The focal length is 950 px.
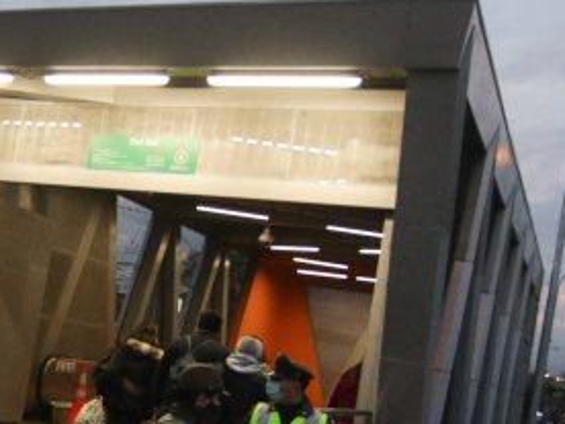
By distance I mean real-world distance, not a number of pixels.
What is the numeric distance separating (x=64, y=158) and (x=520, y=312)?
46.3 ft

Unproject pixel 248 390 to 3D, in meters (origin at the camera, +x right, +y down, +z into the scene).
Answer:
(-0.26, 1.35, 7.35)

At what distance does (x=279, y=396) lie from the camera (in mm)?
5662

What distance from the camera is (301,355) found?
74.4 feet

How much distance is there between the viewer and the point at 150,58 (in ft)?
28.8

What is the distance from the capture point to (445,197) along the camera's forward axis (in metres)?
8.17

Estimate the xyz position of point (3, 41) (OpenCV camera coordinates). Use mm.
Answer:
(-2737, -1709, 9260)

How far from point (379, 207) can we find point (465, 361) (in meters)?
4.04

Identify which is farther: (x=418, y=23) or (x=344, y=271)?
(x=344, y=271)

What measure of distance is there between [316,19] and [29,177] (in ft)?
13.1

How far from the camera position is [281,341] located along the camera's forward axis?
22.3 metres

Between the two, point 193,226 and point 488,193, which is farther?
point 193,226

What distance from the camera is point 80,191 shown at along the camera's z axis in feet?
44.1

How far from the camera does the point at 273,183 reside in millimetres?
9762

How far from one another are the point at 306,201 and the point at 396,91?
4.23ft

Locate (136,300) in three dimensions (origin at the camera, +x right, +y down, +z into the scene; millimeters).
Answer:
(-2384, 1438, 15653)

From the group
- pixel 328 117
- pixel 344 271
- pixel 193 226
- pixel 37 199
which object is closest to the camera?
pixel 328 117

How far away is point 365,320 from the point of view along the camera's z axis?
23120 millimetres

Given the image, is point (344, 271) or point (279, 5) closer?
point (279, 5)

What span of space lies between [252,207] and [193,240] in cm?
384

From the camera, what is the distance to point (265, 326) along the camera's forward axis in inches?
841

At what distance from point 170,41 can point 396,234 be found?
102 inches

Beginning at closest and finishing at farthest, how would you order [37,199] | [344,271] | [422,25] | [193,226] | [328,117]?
[422,25]
[328,117]
[37,199]
[193,226]
[344,271]
